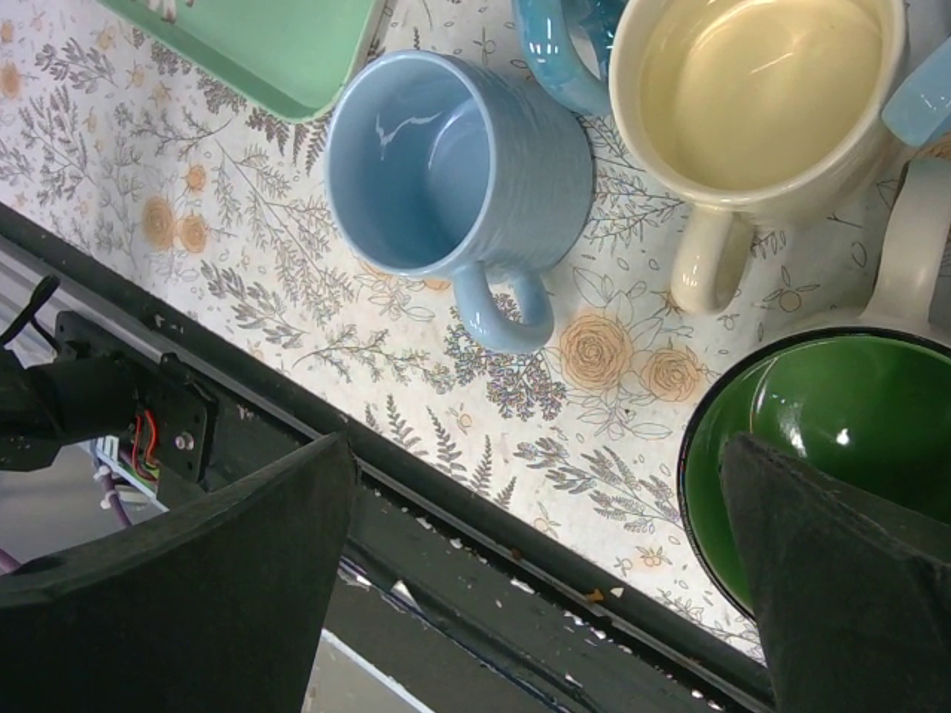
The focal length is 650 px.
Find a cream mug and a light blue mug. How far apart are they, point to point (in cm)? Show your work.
Cream mug: pixel (750, 81), depth ≈ 27.8 cm
Light blue mug: pixel (457, 164), depth ≈ 34.5 cm
Difference across the image ≈ 13.7 cm
Depth difference = 34.5 - 27.8 = 6.7 cm
Straight-line distance = sqrt(difference across the image^2 + depth difference^2) = sqrt(13.7^2 + 6.7^2) = 15.3 cm
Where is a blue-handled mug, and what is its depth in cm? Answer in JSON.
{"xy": [572, 82], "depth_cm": 22.8}
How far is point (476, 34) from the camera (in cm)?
33.6
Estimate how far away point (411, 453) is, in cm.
39.9
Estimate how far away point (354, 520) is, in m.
0.42
